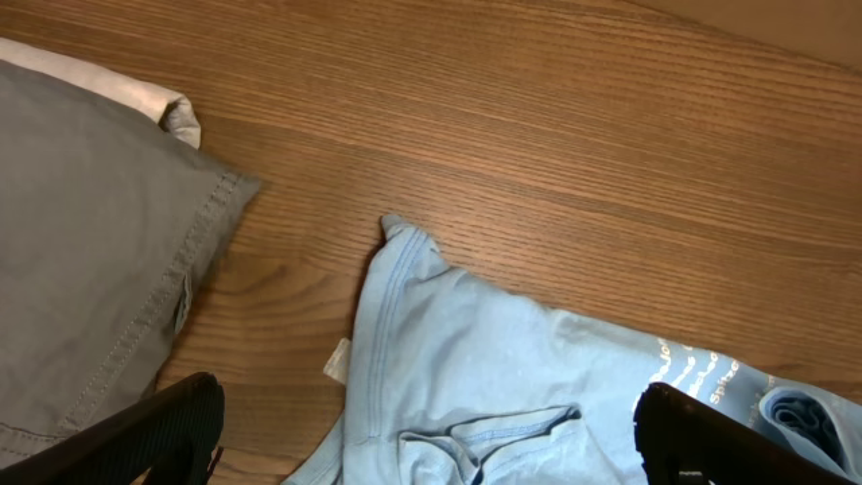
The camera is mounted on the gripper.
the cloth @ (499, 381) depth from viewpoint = 29.3 cm
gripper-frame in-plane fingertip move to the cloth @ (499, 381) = right by 4.5 cm; down by 14.0 cm
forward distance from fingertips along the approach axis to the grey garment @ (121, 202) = 13.3 cm
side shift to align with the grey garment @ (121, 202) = left by 15.5 cm
